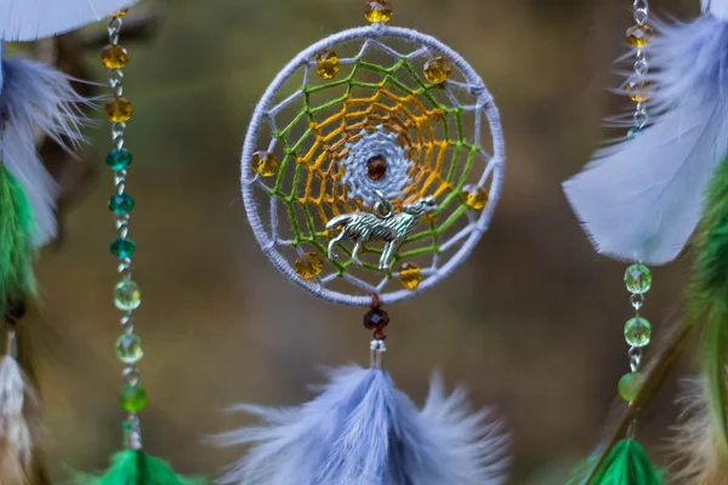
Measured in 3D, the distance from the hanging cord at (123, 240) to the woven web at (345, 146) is 7.0 cm.
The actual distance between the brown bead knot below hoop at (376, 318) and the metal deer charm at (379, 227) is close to 2.8 cm.
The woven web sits 34.1 cm from the camera.
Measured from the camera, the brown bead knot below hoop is 34.7 cm away.
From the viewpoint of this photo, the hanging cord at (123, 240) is 34.6 cm away.
